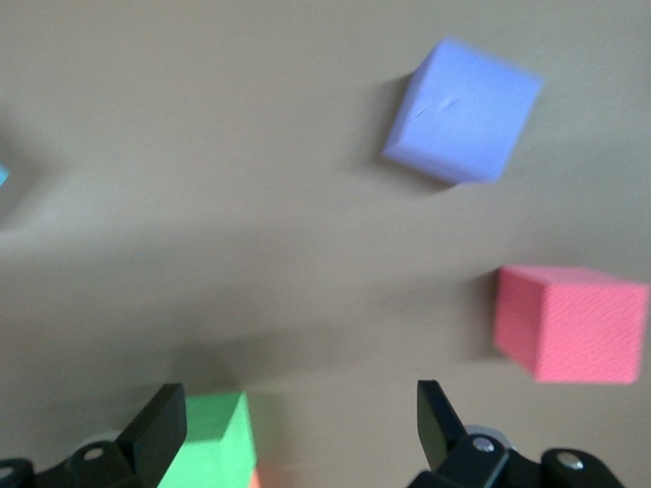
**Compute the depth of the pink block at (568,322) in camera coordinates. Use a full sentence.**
The scene depth at the pink block at (568,322) is 23.3 centimeters.

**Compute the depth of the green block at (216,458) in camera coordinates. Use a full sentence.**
The scene depth at the green block at (216,458) is 23.5 centimeters.

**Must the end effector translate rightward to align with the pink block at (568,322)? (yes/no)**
yes

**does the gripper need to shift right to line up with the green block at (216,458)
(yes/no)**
no

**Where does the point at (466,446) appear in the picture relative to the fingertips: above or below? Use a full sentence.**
In the picture, the point at (466,446) is below the fingertips.

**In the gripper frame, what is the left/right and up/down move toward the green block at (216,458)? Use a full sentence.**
The in-plane displacement from the gripper axis to the green block at (216,458) amounts to 5.6 centimeters to the left and 7.6 centimeters down.

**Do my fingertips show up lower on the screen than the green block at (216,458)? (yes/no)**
No.

